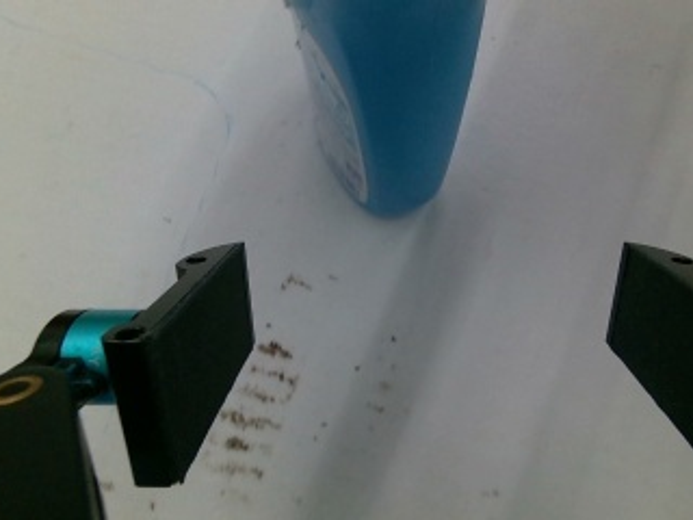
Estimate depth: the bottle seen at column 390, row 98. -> approx. 13.4 cm
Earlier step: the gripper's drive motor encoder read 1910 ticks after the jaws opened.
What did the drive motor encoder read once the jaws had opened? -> The encoder read 1910 ticks.
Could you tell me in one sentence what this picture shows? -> A blue bottle stands on a stained white surface, with the black jaws of a gripper open on either side in the foreground.
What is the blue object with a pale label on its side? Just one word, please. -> Bottle
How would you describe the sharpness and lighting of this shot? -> Slightly soft, with dim, diffuse light
